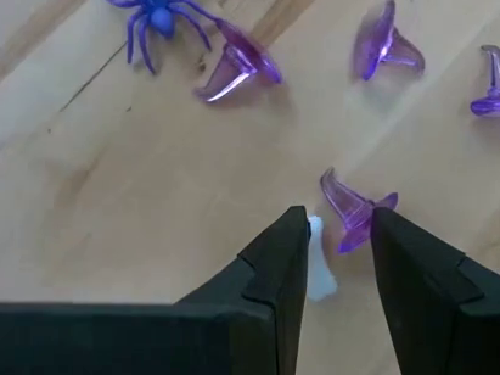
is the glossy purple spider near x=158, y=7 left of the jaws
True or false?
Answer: true
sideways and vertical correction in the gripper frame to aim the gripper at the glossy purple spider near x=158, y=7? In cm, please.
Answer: 5.1 cm left; 5.8 cm up
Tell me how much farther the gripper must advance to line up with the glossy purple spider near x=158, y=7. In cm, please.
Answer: approx. 1.8 cm
